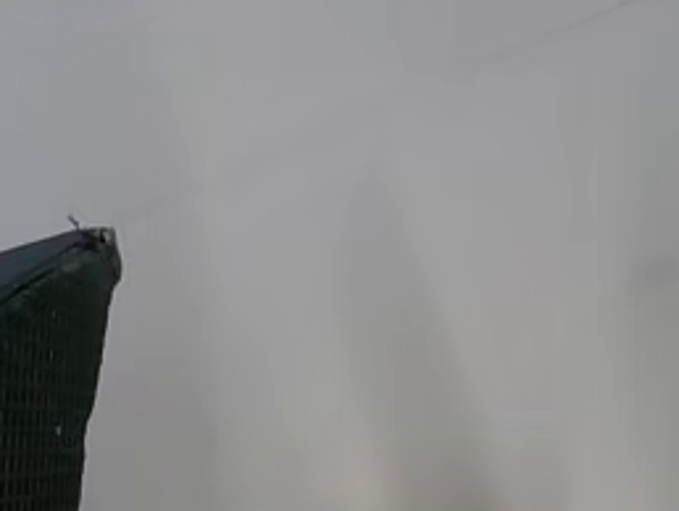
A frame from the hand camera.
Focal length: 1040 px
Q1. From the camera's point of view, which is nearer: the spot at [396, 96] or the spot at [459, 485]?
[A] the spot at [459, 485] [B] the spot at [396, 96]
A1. [A] the spot at [459, 485]

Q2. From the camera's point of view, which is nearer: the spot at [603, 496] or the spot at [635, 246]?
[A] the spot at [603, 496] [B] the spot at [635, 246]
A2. [A] the spot at [603, 496]

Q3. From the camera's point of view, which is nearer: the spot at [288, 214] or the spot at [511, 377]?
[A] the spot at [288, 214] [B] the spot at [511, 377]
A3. [B] the spot at [511, 377]

